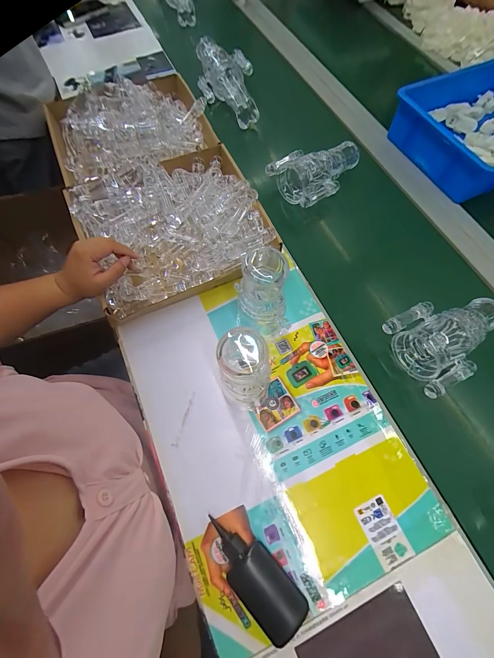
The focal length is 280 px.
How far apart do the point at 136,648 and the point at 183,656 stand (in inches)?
13.30

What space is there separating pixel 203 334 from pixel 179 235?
18.5 centimetres

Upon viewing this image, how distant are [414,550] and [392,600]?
0.206ft

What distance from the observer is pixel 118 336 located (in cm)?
46.6

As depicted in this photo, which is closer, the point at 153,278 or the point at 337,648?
the point at 337,648

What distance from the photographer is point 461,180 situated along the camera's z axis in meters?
0.567

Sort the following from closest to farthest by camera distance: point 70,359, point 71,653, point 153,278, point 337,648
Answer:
point 71,653
point 337,648
point 153,278
point 70,359

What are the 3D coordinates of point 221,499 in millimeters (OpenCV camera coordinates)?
(-35, 230, 381)

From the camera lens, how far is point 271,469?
0.394 meters

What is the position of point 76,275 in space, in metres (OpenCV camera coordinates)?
(-0.239, -0.075, 0.397)

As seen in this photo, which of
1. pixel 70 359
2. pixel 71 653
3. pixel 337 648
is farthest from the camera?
pixel 70 359

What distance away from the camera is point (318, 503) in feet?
1.247

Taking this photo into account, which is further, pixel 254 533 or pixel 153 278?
pixel 153 278

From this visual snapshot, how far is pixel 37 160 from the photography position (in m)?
0.653

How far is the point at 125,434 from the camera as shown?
0.329 metres

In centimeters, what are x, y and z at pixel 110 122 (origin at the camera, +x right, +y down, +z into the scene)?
(-25.5, -38.8, 53.0)

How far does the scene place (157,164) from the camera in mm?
519

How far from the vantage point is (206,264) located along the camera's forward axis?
45.4 centimetres

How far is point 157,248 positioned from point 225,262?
0.480 ft

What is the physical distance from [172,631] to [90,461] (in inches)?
16.17

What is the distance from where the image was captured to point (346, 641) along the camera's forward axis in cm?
32.7

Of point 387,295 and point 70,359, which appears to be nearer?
point 70,359

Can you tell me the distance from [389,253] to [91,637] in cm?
74.3
